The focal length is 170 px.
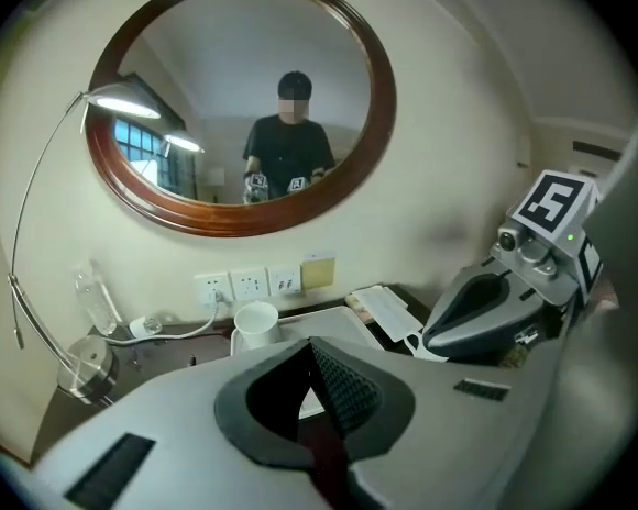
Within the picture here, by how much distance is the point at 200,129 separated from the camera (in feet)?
0.792

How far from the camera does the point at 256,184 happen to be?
1.076 ft

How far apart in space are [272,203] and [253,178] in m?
0.069

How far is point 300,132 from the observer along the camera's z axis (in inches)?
12.62

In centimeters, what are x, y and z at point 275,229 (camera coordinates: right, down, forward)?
(-10.0, -6.0, 37.0)

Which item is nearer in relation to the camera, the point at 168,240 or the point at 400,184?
the point at 168,240

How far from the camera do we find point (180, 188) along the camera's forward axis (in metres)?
0.269

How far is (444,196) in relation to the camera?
1.921ft

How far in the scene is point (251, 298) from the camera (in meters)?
0.427

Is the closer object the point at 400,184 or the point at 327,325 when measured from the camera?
the point at 327,325

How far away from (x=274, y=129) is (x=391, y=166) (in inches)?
13.57

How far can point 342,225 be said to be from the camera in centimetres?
45.9

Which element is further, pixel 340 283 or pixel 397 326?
pixel 340 283

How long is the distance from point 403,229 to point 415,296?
400 millimetres

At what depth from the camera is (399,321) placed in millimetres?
425

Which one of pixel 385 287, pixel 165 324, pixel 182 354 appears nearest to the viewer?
pixel 182 354

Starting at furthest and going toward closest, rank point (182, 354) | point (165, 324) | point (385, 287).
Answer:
point (385, 287) > point (165, 324) > point (182, 354)

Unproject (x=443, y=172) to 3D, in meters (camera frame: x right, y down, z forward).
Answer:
(0.498, -0.327, 0.537)

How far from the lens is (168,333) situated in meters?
0.319

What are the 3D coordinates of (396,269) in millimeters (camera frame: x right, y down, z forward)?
(302, 58, 617)

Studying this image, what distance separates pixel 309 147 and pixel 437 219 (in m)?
0.592

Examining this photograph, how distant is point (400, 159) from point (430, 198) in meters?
0.215

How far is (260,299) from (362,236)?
354 mm
